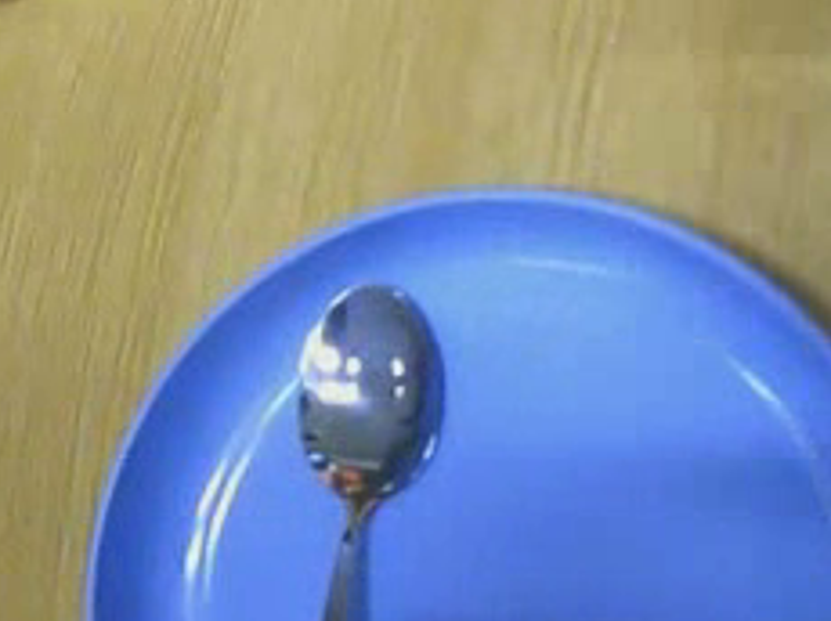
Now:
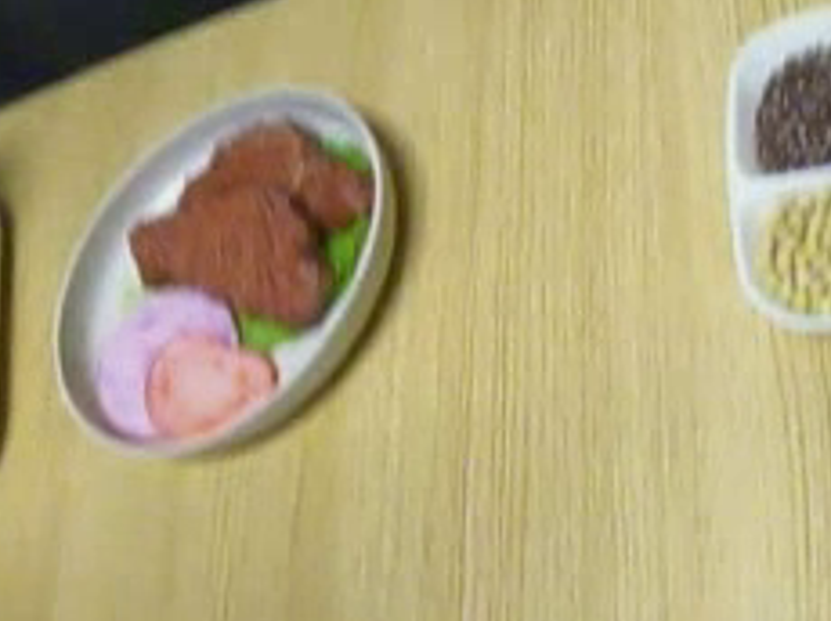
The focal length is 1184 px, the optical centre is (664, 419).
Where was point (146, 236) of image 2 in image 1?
out of view
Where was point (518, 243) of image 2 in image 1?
out of view
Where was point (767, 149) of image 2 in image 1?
out of view
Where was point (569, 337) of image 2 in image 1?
out of view
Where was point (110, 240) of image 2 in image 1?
out of view
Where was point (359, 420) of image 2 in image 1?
out of view
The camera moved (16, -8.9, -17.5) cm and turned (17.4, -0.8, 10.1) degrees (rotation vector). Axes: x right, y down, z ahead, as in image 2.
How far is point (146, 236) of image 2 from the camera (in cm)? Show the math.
Match in image 1: out of view, so can't triangulate
Estimated depth: about 54.5 cm
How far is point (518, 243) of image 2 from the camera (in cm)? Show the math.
Match in image 1: out of view, so can't triangulate
Estimated depth: about 49.1 cm
